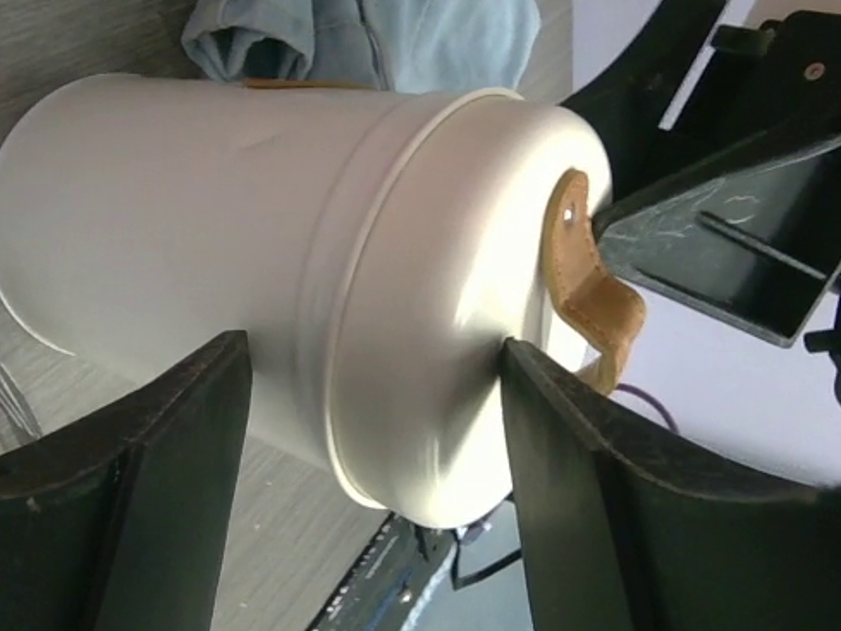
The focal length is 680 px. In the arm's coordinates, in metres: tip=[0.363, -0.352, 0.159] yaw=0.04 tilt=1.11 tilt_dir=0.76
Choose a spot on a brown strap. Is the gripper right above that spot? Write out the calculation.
Brown strap: at (594, 301)
Where the gripper would land: (372, 346)
Offset right in the picture ≈ 0.039 m
Offset up in the picture ≈ 0.007 m
Picture right, in the arm's axes = (cos(yaw), sin(yaw)) = (cos(0.04), sin(0.04)) = (0.999, 0.040)
Picture up, in the arm's axes = (-sin(yaw), cos(yaw)) = (-0.040, 0.999)
Move = offset right · picture right + offset up · picture up = 0.039 · (0.999, 0.040) + 0.007 · (-0.040, 0.999) = (0.039, 0.009) m
Target = tip + move = (0.363, -0.352) + (0.039, 0.009) = (0.402, -0.343) m
Length of the move = √(0.039² + 0.009²) = 0.040 m
Lined up (within 0.02 m)? 0.040 ≥ 0.02, so no
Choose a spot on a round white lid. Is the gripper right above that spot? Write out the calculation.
Round white lid: at (444, 282)
Where the gripper would land: (372, 346)
Offset right in the picture ≈ -0.003 m
Offset up in the picture ≈ 0.018 m
Picture right, in the arm's axes = (cos(yaw), sin(yaw)) = (cos(0.04), sin(0.04)) = (0.999, 0.040)
Picture up, in the arm's axes = (-sin(yaw), cos(yaw)) = (-0.040, 0.999)
Move = offset right · picture right + offset up · picture up = -0.003 · (0.999, 0.040) + 0.018 · (-0.040, 0.999) = (-0.004, 0.018) m
Target = tip + move = (0.363, -0.352) + (-0.004, 0.018) = (0.359, -0.334) m
Length of the move = √((-0.004)² + 0.018²) = 0.018 m
Lined up (within 0.02 m)? 0.018 < 0.02, so yes
